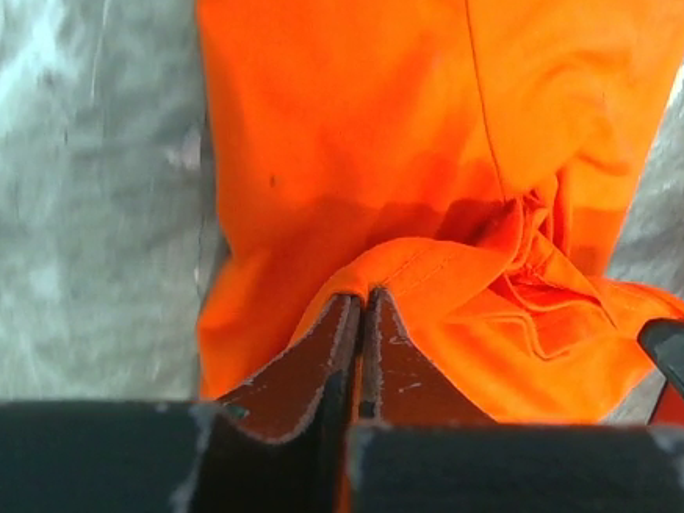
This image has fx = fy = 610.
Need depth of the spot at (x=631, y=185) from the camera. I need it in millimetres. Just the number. 276
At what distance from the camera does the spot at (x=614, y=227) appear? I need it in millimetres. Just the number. 284
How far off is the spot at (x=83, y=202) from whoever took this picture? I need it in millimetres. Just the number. 155
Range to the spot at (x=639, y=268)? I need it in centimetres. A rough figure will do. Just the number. 34
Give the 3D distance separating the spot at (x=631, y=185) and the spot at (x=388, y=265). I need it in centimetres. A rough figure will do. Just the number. 15
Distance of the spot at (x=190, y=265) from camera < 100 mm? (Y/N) N.
